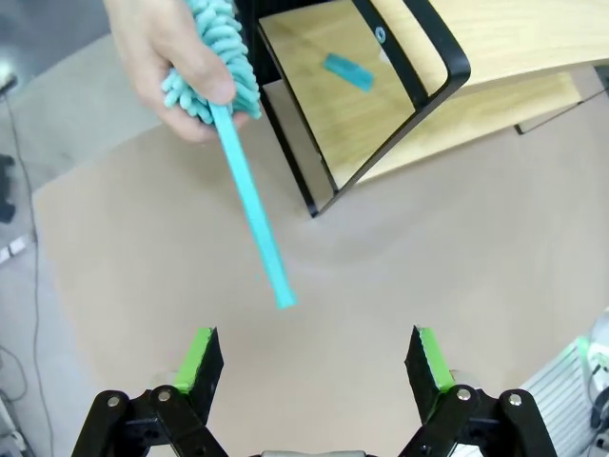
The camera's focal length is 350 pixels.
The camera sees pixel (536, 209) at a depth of 50.3 cm.
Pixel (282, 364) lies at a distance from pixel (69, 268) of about 33.0 cm.
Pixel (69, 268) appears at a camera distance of 40.9 cm.
